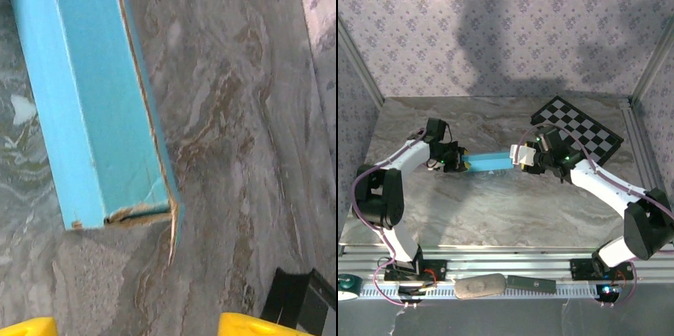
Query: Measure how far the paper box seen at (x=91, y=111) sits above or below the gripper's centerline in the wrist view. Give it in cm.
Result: up: 5 centimetres
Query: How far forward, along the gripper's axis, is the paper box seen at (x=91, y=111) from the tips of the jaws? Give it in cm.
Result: 5 centimetres
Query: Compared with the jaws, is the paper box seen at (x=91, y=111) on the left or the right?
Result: left
